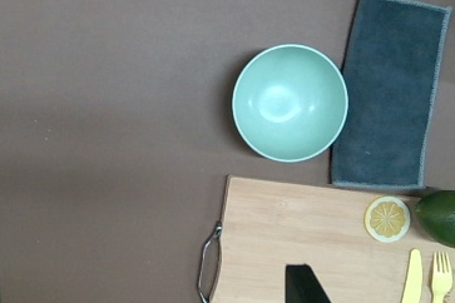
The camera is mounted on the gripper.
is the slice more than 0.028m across yep
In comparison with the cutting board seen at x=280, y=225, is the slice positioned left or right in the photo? right
